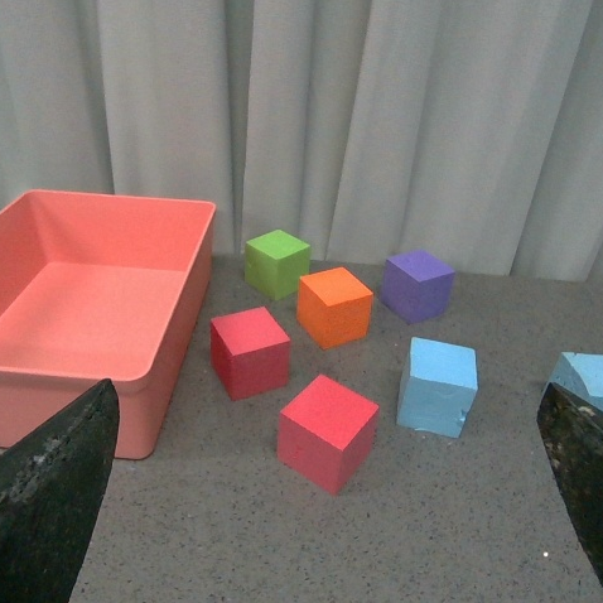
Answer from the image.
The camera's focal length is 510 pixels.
### How far away from the viewer does the block seen at (327, 425) sit? A rough figure will do.
Estimated at 39 cm.

